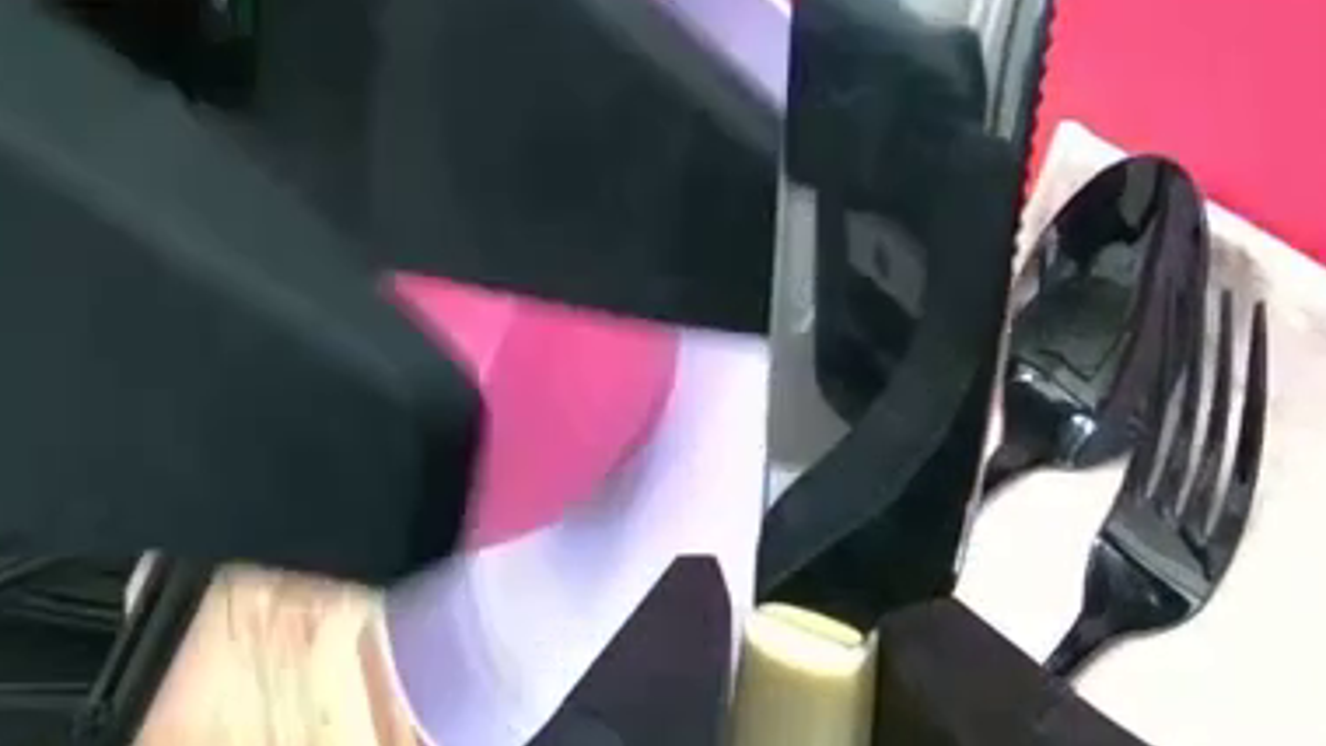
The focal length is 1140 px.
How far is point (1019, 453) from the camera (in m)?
0.237
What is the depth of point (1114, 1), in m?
0.261
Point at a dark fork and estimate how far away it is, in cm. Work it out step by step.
Pixel: (1173, 530)
Edge pixels: (1129, 476), (1245, 525)
Apparent size = √((1245 − 1129)² + (525 − 476)²) = 126 px
True size ≈ 2.3 cm
Depth = focal length × true size / apparent size = 1140 × 2.3 / 126 = 20.8 cm
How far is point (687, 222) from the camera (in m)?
0.087
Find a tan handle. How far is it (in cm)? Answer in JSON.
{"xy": [799, 740], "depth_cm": 8.3}
